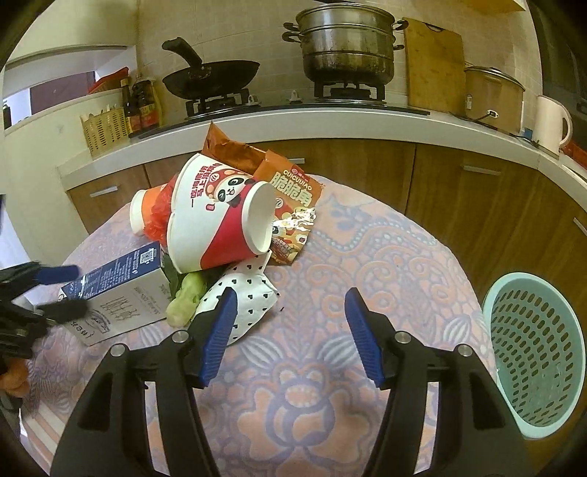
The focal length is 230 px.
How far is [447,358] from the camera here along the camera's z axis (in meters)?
0.06

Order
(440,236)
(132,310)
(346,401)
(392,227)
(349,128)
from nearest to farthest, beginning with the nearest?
1. (346,401)
2. (132,310)
3. (392,227)
4. (349,128)
5. (440,236)

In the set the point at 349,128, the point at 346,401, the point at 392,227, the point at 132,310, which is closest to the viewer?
the point at 346,401

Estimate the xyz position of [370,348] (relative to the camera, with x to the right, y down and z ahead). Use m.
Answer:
(0.030, 0.042, 0.076)

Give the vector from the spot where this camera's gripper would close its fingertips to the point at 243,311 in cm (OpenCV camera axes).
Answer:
(-3.5, 1.4, 2.0)

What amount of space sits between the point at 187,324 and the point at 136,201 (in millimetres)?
212

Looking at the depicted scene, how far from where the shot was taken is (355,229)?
24.7 centimetres

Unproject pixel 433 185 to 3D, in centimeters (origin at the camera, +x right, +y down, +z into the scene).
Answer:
(31.6, -12.1, 42.6)

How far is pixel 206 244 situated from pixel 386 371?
5.00 inches

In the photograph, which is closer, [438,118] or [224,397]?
[224,397]

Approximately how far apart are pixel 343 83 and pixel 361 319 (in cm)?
67.5

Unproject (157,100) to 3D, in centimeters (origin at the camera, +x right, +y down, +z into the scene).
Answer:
(-62.7, -64.5, 76.3)

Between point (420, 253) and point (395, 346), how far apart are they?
17.1cm

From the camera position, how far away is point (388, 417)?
43mm

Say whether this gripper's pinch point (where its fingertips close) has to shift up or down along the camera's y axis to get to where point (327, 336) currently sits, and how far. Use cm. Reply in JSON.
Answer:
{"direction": "down", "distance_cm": 3.5}

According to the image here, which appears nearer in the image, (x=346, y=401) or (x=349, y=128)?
(x=346, y=401)

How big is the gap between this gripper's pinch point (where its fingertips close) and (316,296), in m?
0.06

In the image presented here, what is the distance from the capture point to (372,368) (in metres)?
0.07

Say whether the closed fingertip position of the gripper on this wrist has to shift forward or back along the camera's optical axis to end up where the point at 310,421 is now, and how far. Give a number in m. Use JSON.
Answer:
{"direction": "back", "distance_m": 0.022}

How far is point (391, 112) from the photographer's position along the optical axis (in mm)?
360

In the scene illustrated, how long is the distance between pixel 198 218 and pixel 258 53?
93.9cm

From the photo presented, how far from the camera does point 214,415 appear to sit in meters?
0.11

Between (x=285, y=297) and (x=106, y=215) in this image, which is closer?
(x=285, y=297)

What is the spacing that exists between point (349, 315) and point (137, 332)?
0.18 metres

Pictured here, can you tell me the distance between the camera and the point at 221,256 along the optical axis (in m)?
0.15

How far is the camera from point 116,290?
132 mm

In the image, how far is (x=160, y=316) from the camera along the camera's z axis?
6.49 inches
